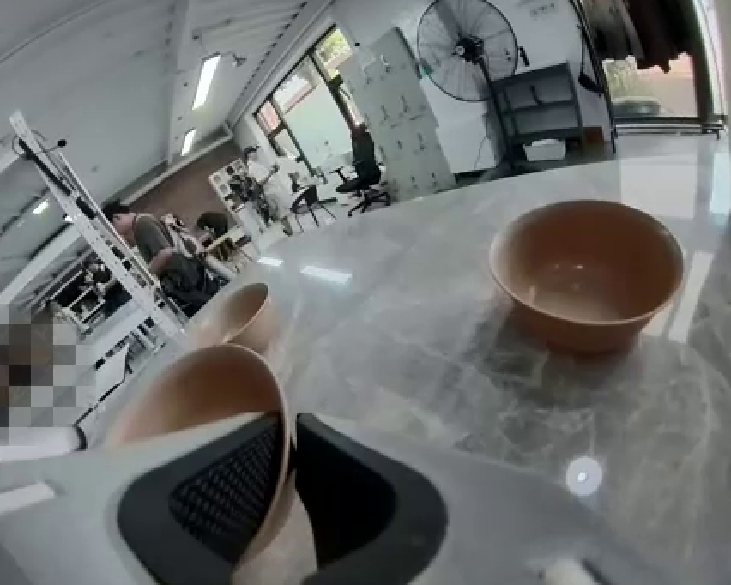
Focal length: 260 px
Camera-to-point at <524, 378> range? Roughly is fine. Roughly 152 millimeters.
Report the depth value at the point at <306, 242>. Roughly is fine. Roughly 517 millimeters.
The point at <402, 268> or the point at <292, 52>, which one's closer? The point at <402, 268>.
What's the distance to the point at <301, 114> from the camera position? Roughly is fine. Roughly 4256 millimeters.
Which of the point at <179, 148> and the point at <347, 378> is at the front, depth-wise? The point at <347, 378>.
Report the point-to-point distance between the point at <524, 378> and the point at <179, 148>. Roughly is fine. Roughly 6513 millimeters.
